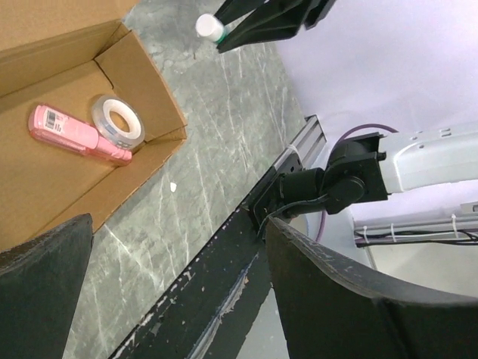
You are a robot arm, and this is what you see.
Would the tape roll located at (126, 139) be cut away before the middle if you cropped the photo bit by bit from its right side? No.
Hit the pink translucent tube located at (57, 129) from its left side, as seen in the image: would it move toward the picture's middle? Yes.
